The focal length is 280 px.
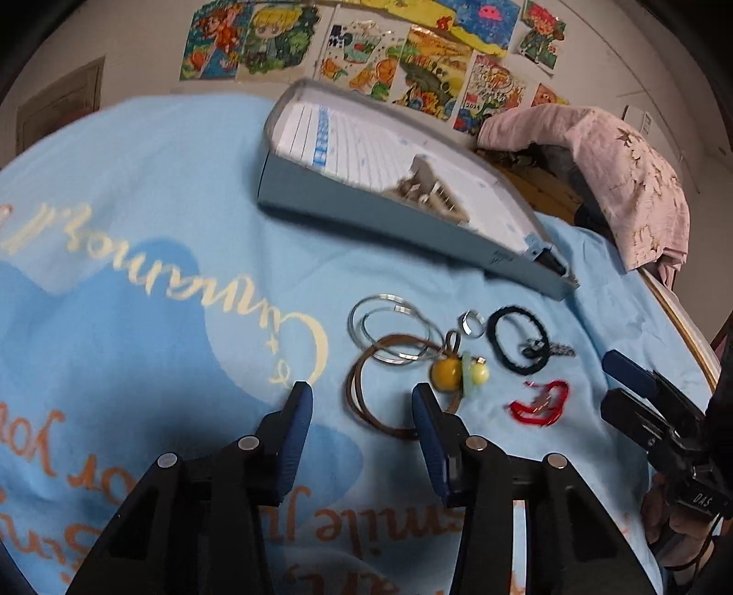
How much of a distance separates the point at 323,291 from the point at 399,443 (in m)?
0.082

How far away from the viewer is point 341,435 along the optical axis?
0.103 meters

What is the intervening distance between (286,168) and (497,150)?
3.175ft

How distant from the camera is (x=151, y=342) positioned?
83 mm

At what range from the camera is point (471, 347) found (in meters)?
0.168

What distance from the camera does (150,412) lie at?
0.070m

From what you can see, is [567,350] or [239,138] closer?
[239,138]

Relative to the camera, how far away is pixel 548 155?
1.898 feet

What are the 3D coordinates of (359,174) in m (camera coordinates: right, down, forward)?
(-0.002, -0.114, 0.202)

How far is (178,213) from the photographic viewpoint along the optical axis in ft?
0.390

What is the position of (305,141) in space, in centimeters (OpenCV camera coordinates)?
(-4.8, -15.0, 20.1)

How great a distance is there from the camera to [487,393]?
0.139m

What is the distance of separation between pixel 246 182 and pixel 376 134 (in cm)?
20.1

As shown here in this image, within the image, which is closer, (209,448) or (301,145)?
(209,448)

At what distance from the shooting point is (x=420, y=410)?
101mm

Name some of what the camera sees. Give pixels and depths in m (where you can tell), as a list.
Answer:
- grey tray (367, 215): 0.158 m
- small silver ring (472, 323)
- pale green bead (477, 375): 0.132 m
- yellow bead (447, 373): 0.135 m
- blue bedspread (193, 192): 0.129 m
- black hair tie (518, 341)

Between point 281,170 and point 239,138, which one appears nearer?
point 281,170

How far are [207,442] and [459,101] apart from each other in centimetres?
120.0
